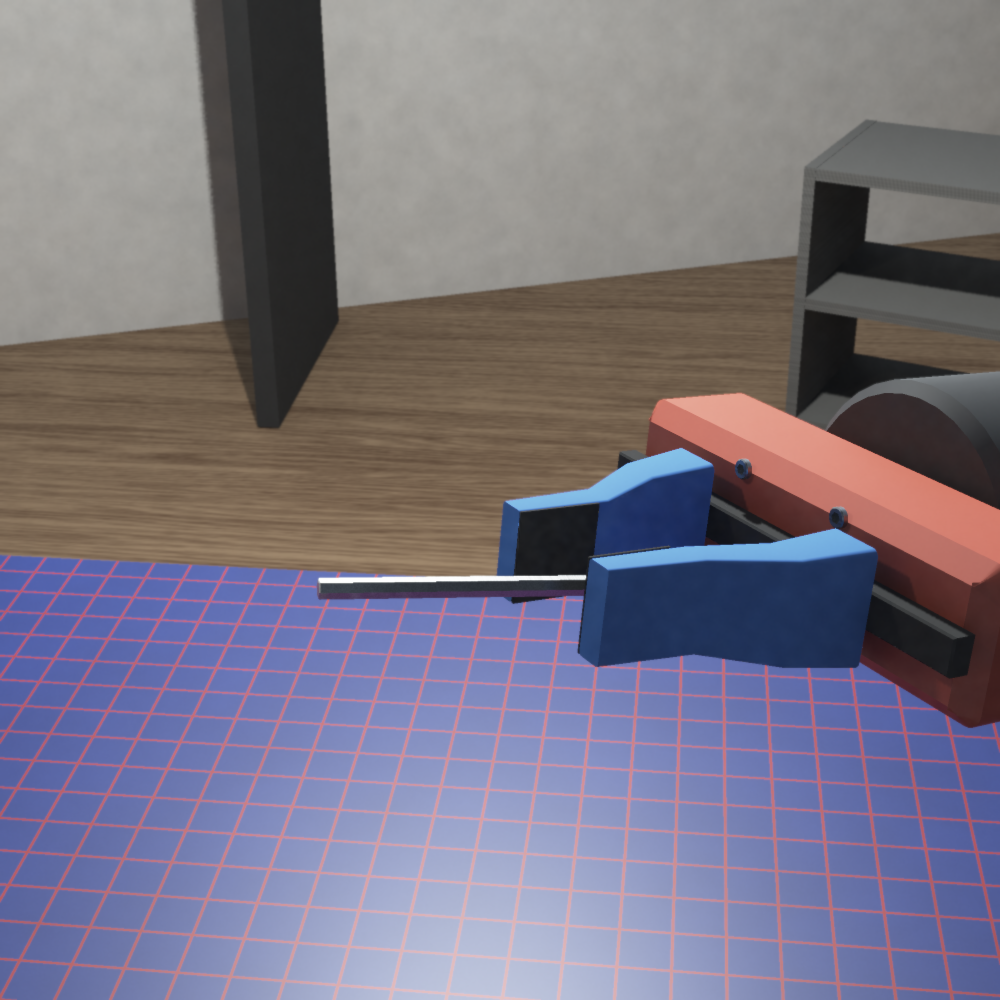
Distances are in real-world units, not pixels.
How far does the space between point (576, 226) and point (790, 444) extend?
9.789 ft

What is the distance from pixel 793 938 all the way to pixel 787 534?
0.970ft

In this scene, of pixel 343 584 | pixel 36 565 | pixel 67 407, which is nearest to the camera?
pixel 343 584

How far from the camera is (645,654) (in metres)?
0.340

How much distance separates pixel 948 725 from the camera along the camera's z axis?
74.4 cm

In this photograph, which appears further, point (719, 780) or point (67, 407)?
point (67, 407)

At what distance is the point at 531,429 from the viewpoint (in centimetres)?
273.7

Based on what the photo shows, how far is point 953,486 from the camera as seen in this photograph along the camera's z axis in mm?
380

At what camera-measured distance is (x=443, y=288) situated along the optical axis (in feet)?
10.837

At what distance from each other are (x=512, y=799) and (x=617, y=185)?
273.5 centimetres

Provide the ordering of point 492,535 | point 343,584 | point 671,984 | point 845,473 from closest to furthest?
point 343,584 → point 845,473 → point 671,984 → point 492,535

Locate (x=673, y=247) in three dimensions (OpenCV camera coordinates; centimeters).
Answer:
(36.0, -52.4, 341.4)

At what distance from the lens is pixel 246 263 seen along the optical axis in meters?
2.615

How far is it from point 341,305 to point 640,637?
2.966 meters

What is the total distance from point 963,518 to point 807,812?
0.359 metres

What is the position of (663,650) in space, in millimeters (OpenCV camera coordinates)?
(34, 31, 341)

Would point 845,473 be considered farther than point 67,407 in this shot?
No

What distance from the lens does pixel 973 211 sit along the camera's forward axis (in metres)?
3.591

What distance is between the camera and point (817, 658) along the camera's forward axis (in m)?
0.348

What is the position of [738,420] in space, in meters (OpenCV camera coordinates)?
(0.060, -0.020, 0.412)

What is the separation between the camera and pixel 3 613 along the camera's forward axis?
83.8 centimetres
